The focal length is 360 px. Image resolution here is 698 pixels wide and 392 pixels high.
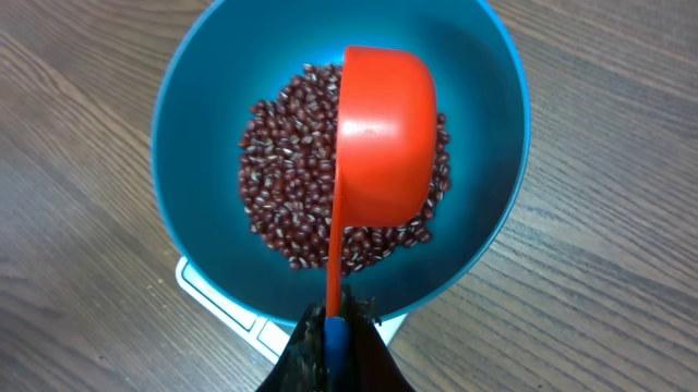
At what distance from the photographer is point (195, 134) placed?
0.624 ft

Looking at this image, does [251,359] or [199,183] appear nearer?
[199,183]

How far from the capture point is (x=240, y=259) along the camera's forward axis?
179 mm

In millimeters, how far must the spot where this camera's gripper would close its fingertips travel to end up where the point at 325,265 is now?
98

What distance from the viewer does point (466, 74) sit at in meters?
0.174

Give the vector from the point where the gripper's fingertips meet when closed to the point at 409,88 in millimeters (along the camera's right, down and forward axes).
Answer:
(19, -66, 8)

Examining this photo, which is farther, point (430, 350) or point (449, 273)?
point (430, 350)

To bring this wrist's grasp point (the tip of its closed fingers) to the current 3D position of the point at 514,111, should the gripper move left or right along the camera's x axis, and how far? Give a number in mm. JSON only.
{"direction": "right", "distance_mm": 66}

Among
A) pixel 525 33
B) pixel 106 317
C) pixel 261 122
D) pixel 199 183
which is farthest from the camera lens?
pixel 106 317

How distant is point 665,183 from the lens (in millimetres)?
208

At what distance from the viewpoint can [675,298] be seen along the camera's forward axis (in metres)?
0.201

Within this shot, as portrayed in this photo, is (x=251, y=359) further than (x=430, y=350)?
Yes

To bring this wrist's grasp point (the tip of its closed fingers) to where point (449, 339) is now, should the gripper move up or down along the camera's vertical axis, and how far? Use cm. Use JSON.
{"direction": "down", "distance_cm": 5.8}

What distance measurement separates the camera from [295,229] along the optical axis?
19.4cm

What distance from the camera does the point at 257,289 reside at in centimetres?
16.4

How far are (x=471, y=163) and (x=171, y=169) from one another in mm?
150

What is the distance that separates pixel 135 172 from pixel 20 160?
129 mm

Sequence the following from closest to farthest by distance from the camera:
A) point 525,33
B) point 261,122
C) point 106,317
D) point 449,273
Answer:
point 449,273
point 261,122
point 525,33
point 106,317

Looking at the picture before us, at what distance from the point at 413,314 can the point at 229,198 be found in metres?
0.138

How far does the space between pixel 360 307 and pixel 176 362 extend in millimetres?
242

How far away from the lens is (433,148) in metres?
0.107

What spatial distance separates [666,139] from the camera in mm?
210

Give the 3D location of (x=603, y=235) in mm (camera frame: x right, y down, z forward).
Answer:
(156, 25, 212)

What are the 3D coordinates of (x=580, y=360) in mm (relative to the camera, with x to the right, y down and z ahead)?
(139, 99, 207)

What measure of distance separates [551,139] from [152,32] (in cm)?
32.8

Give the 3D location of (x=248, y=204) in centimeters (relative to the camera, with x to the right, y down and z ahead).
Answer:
(-5.7, 0.6, 20.5)

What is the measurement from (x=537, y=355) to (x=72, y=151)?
0.395m
